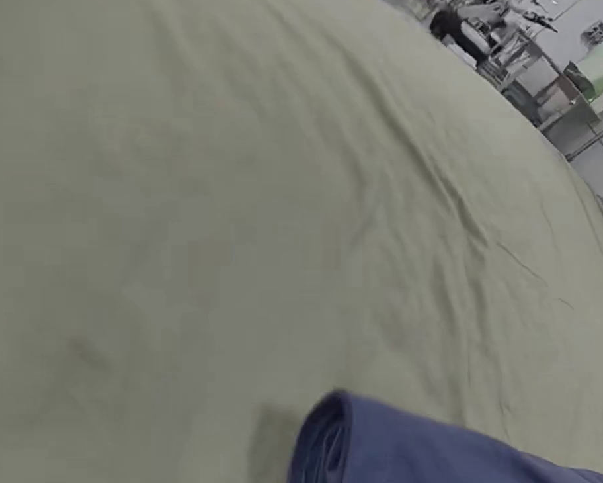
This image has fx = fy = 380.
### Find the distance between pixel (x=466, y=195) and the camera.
Looks like 12.3 in.

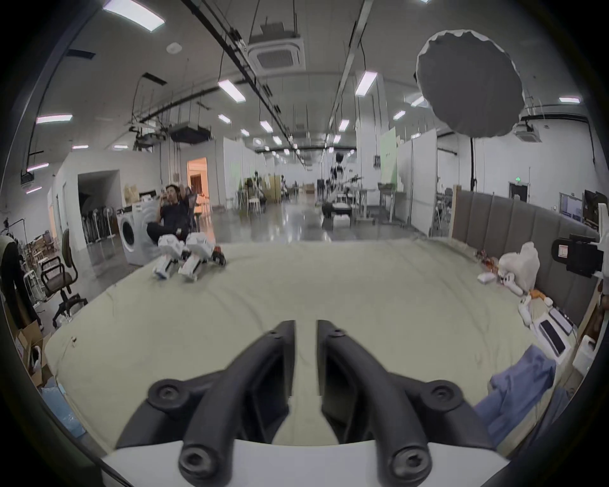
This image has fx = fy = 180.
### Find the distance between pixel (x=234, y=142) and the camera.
Looks like 235.8 in.

